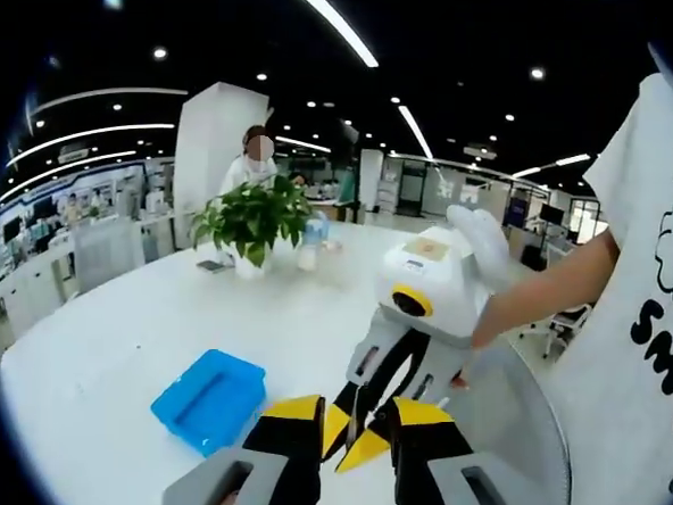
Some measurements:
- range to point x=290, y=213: 701 mm
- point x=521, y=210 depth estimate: 4582 mm
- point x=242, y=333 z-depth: 487 mm
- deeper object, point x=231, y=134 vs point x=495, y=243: point x=231, y=134
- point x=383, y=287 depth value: 135 mm
